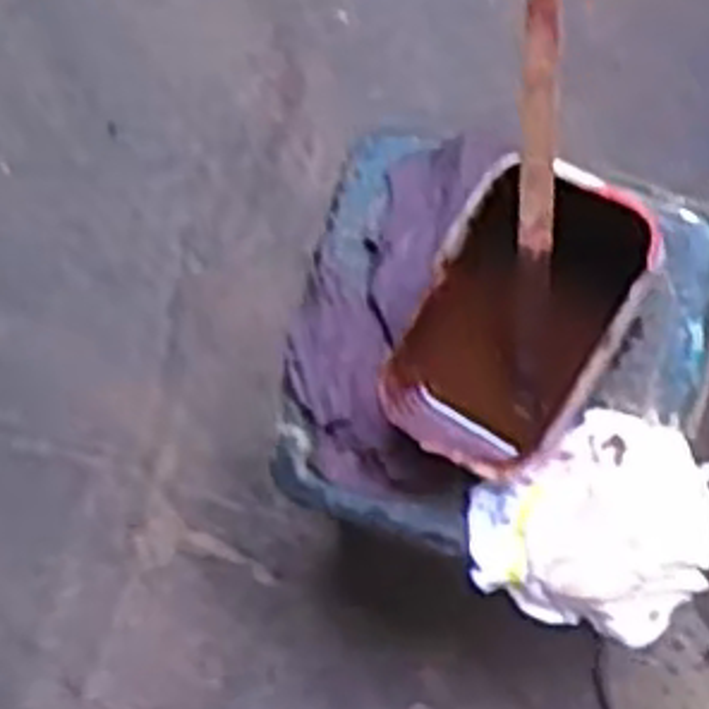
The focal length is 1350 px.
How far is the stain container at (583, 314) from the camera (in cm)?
80.6
